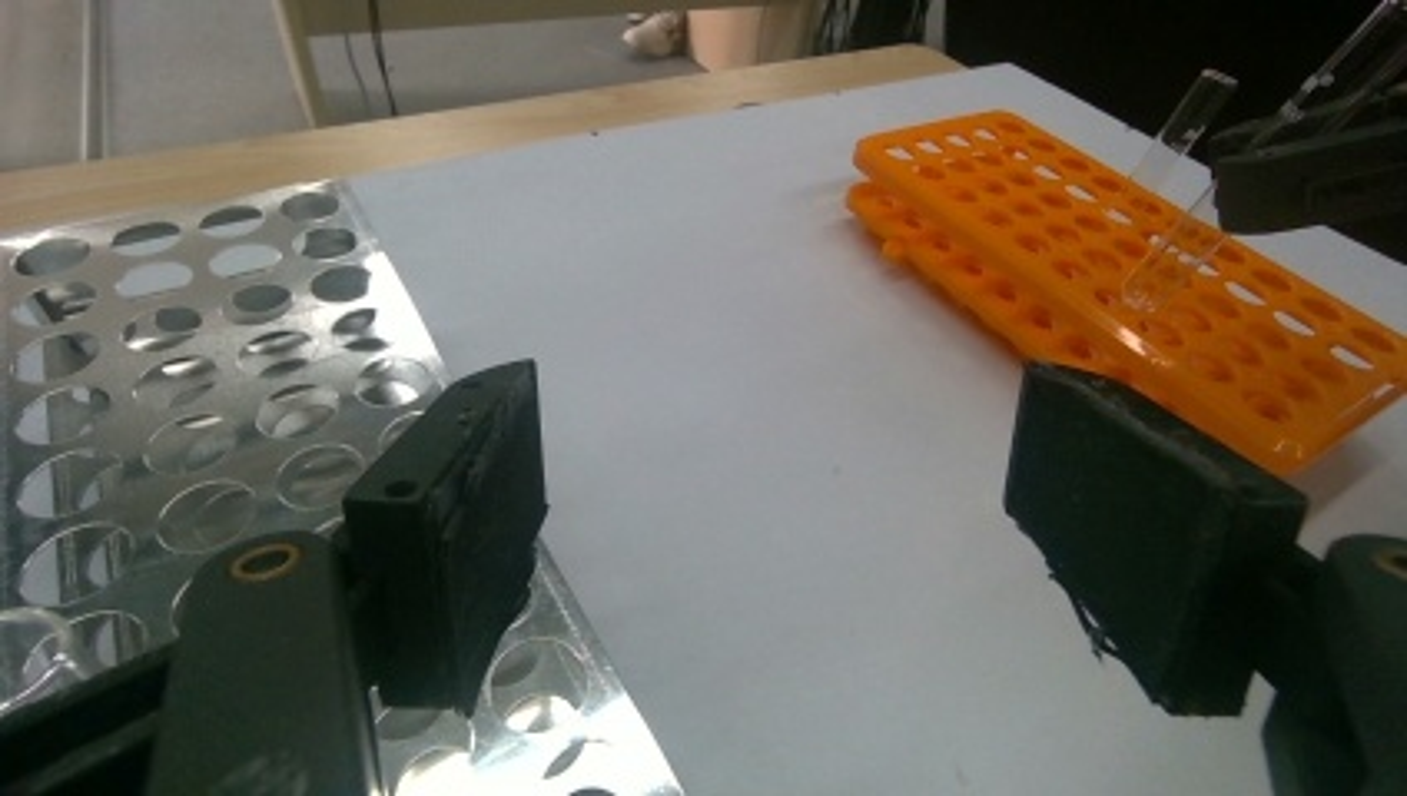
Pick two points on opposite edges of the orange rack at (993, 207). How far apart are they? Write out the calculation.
Real size ~ 24.1 cm
Opposite edges: (859, 143), (1355, 426)
Size in pixels = sqrt((1355 - 859)**2 + (426 - 143)**2) = 571 px
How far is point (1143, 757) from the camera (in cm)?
21.7
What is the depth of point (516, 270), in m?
0.347
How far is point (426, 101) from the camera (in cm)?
179.4
